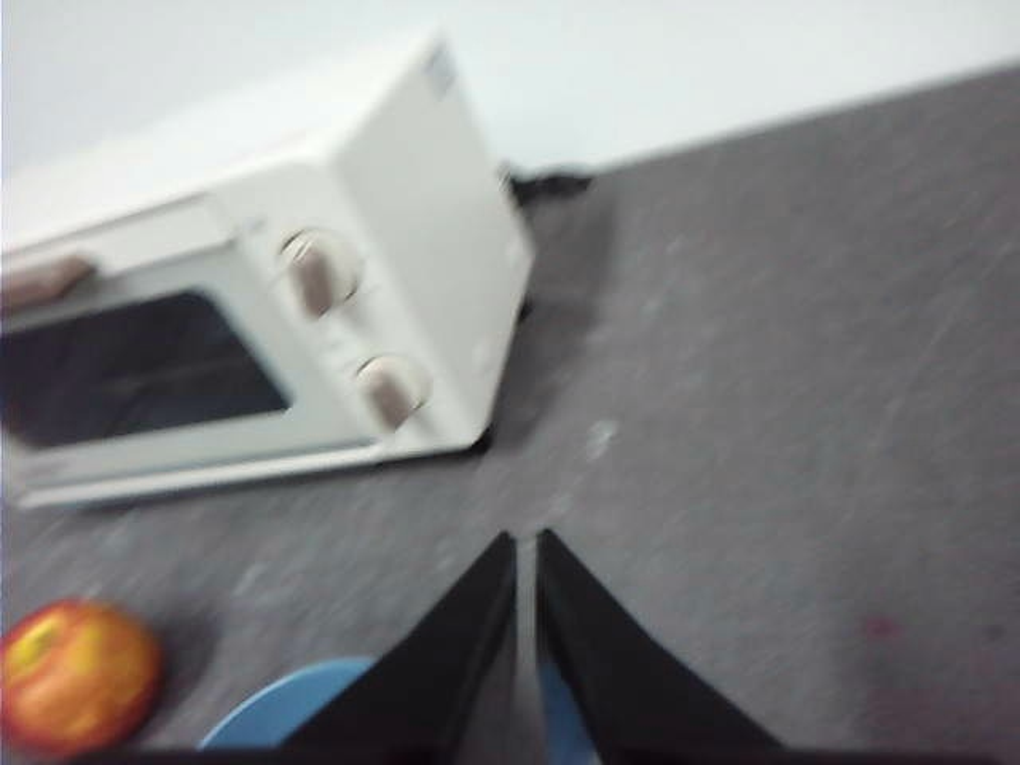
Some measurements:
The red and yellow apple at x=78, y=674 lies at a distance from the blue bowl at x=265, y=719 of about four inches.
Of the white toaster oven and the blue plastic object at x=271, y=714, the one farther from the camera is the white toaster oven.
